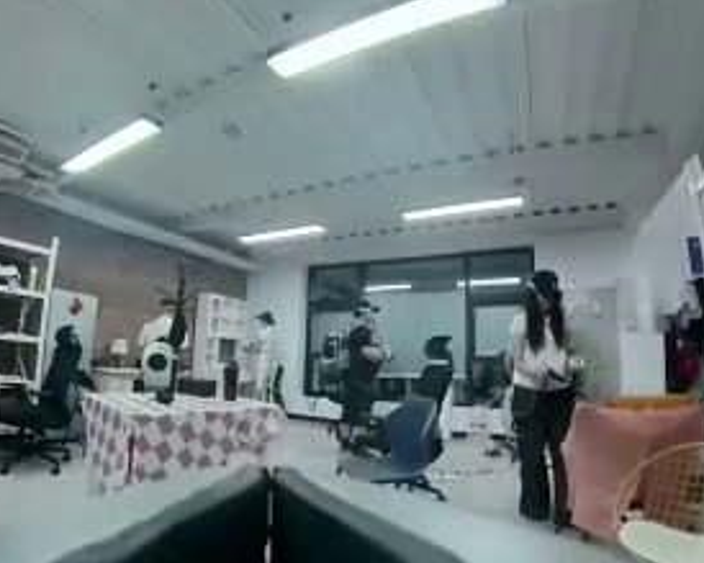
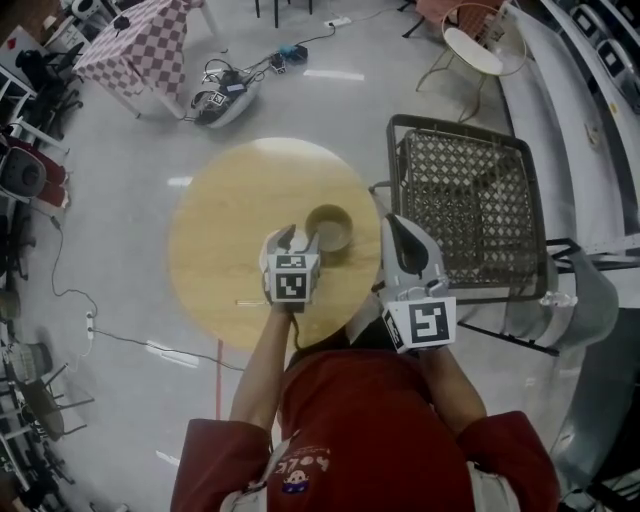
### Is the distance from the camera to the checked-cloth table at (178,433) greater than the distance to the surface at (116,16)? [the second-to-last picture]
No.

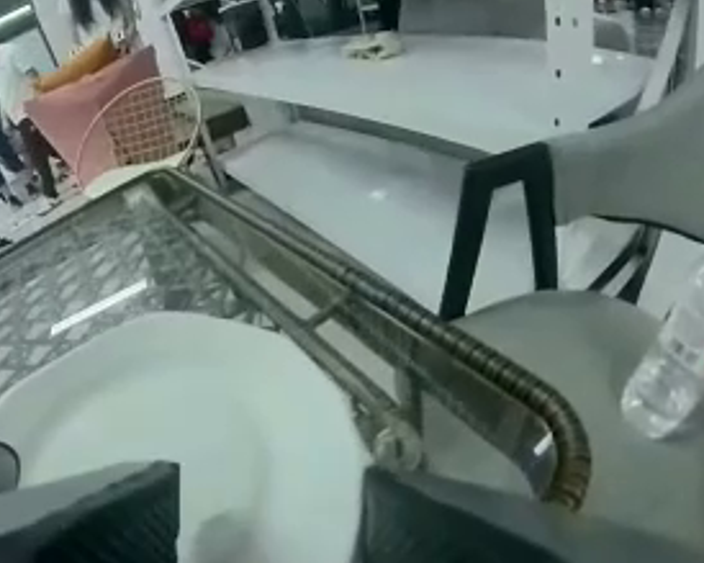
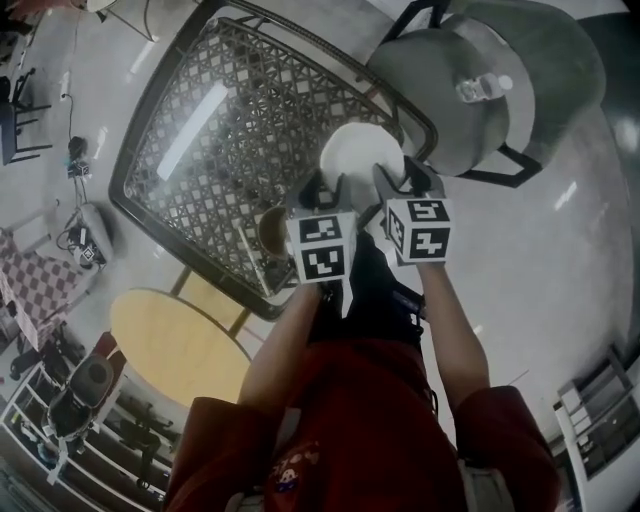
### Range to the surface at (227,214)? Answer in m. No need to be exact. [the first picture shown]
I'd estimate 4.7 m.

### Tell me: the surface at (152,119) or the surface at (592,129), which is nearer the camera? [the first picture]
It's the surface at (152,119).

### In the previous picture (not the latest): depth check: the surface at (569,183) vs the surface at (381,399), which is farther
The surface at (569,183) is further away.

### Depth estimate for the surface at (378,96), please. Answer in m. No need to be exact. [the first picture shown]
About 2.7 m from the camera.

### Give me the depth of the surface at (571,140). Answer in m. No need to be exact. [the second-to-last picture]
0.4 m.

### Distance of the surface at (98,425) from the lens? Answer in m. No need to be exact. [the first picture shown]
It's 1.4 m away.

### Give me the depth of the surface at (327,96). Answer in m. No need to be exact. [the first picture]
Looks like 2.7 m.

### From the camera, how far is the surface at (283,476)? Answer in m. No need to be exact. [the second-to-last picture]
Around 0.1 m.

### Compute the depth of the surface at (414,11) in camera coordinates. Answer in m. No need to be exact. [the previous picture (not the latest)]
The camera is 1.2 m from the surface at (414,11).

